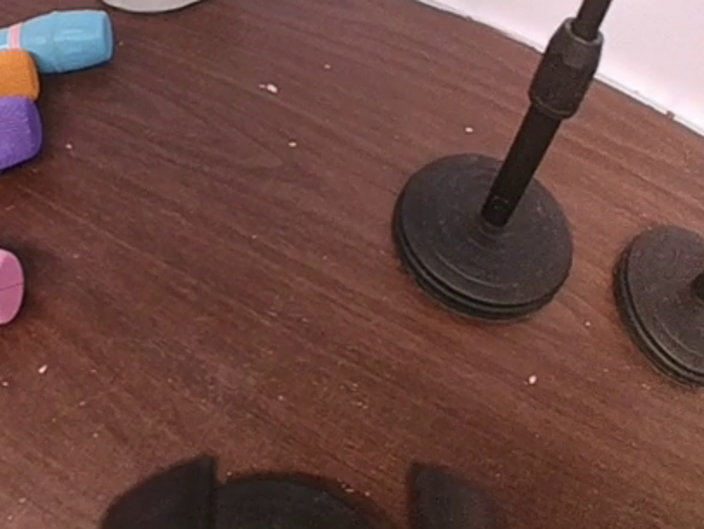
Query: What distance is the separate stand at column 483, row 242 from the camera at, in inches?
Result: The separate stand at column 483, row 242 sits about 12.5 inches away.
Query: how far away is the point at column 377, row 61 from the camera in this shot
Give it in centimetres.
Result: 42.1 centimetres or so.
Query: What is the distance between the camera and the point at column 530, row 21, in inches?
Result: Approximately 19.0 inches.
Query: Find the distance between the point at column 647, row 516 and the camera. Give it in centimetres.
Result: Around 26.5 centimetres.
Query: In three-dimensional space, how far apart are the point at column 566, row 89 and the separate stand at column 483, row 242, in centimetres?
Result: Roughly 10.8 centimetres in a straight line.
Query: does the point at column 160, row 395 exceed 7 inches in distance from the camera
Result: Yes.
